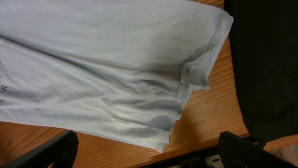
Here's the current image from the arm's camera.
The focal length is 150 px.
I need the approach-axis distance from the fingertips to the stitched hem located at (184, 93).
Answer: 20.2 cm
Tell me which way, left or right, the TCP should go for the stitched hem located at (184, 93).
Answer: right
